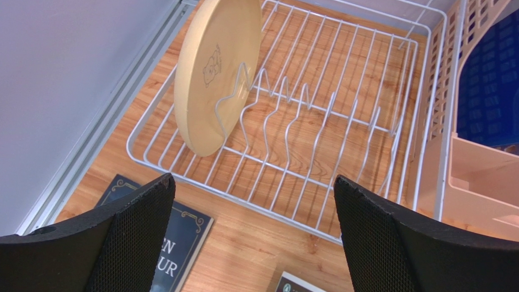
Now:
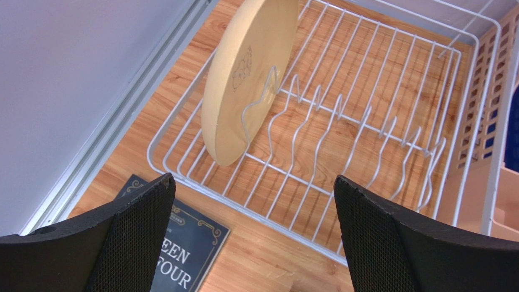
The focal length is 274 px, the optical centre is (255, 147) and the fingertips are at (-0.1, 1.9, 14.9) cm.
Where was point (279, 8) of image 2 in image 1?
[242, 9]
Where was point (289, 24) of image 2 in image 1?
[254, 24]
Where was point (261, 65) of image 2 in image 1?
[232, 63]
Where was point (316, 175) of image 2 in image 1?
[291, 162]
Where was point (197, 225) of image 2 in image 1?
[181, 217]
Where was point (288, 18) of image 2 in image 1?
[253, 19]
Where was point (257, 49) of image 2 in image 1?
[225, 48]
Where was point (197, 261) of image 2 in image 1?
[182, 250]
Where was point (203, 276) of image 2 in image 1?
[189, 264]
